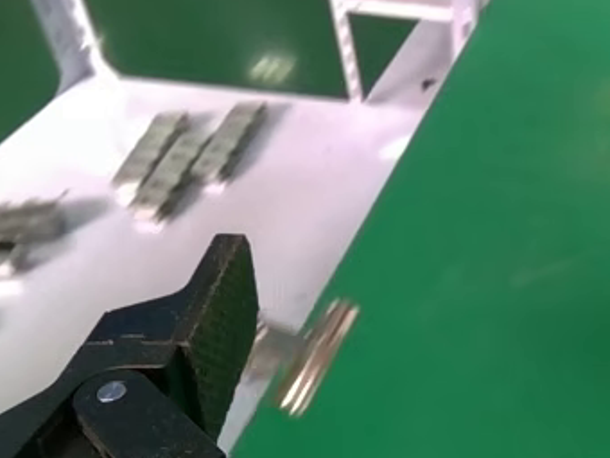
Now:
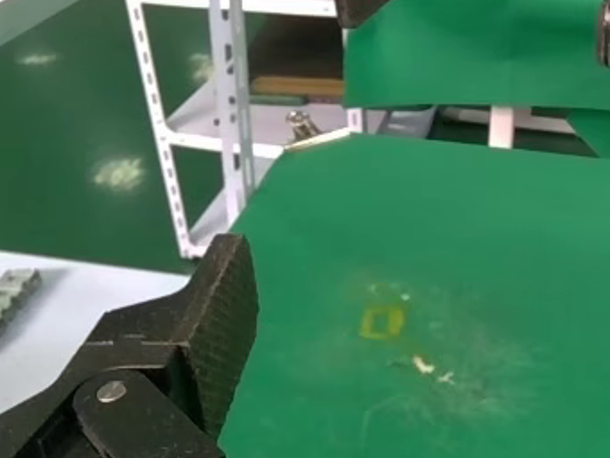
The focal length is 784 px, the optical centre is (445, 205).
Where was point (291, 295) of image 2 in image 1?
[541, 106]
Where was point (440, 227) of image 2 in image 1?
out of view
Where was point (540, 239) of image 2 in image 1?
out of view
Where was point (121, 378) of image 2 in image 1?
on the gripper
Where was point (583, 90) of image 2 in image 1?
out of view
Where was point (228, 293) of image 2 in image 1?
on the gripper
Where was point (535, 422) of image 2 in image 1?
out of view
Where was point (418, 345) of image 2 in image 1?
out of view
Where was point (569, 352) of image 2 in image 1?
out of view
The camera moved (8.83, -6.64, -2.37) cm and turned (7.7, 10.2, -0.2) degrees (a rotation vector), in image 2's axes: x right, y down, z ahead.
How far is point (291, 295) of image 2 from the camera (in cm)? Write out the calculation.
Same point in image 1: (541, 106)
Lens distortion: small
With the camera's turn undone = (541, 106) rotated by (-7.7, -10.2, 0.2) degrees = (401, 213)
Shift in x = 401 - 291 = 110 px
Pixels from centre = 401 - 445 = -44 px
Depth = (focal length × move right - pixels from centre × move ahead) / shift = (784 × 8.83 - (-44) × (-2.37)) / 110 = (6922.72 - 104.28) / 110 = 6818.44 / 110 = 62.0 cm
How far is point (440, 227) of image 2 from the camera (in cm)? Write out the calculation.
Same point in image 1: out of view, so can't triangulate
Estimated depth ≈ 70.6 cm
